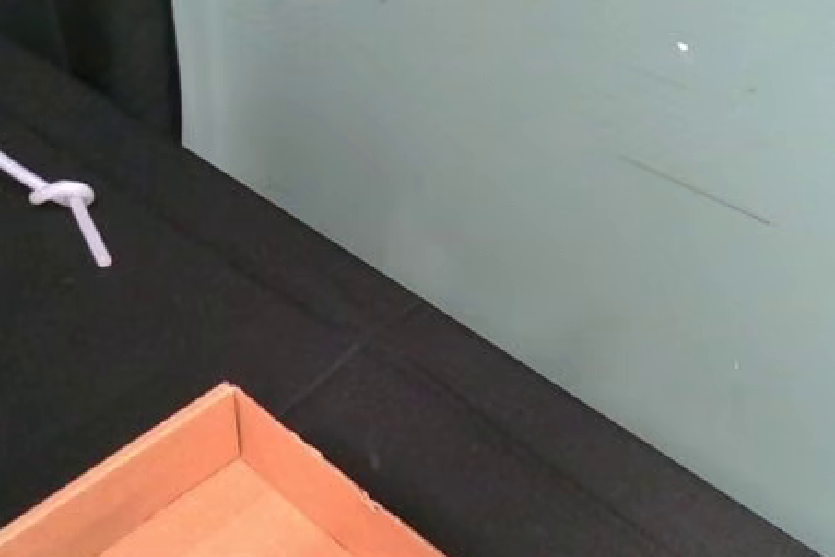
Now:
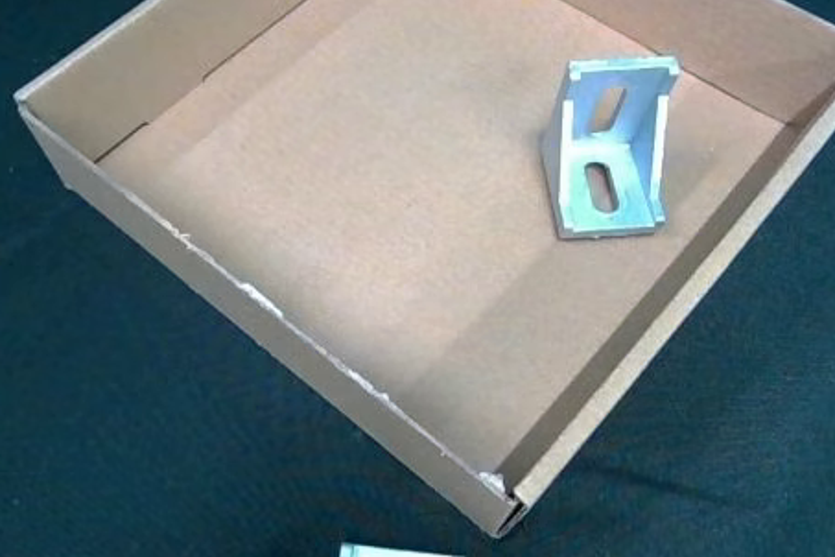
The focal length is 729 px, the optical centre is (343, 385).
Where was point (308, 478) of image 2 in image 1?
out of view
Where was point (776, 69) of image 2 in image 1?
out of view
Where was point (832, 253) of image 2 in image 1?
out of view
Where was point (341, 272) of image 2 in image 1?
out of view
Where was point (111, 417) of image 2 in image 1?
out of view
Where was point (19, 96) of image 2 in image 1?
out of view
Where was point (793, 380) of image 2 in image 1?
out of view
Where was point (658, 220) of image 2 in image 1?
out of view
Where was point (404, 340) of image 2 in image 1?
out of view
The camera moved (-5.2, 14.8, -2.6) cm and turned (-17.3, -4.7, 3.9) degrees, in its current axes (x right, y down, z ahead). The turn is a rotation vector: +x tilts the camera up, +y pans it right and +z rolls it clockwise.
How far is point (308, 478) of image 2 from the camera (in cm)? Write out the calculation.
In image 1: out of view, so can't triangulate
Depth by eye ≈ 21.9 cm
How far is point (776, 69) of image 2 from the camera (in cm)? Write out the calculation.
In image 1: out of view, so can't triangulate
Depth by eye ≈ 26.0 cm
